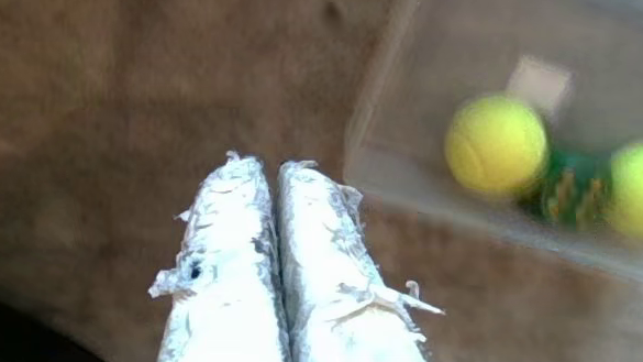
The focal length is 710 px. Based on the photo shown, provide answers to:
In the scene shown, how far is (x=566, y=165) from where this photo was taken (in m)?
0.52

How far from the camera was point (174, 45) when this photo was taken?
0.51 m

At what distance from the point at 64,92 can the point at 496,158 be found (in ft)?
1.02

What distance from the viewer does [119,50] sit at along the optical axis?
20.02 inches

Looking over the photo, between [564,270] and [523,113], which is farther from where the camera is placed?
[564,270]

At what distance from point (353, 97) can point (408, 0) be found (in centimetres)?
7.6

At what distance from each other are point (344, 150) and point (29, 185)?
249 millimetres

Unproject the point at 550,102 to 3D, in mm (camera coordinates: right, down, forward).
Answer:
(161, -55, 549)

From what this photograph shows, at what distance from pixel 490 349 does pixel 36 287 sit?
1.280ft

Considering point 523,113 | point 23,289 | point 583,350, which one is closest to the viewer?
point 523,113

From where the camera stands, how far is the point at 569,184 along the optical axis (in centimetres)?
51.9

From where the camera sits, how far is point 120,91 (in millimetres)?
519

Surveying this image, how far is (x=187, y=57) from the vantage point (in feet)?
1.69

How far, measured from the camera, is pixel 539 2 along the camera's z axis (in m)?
0.53

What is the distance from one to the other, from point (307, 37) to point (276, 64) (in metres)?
0.03

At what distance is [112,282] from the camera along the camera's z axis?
572mm

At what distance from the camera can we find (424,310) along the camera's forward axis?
1.969ft

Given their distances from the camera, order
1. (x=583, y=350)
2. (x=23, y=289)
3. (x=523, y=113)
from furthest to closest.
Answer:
(x=583, y=350) > (x=23, y=289) > (x=523, y=113)

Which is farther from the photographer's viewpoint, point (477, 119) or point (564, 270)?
point (564, 270)

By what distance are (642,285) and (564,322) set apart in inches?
2.62

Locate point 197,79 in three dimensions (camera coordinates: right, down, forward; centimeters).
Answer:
(-9.3, -7.4, 52.2)

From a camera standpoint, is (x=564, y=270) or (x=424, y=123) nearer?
(x=424, y=123)

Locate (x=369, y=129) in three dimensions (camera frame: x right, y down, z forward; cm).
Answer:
(3.3, -3.7, 54.5)
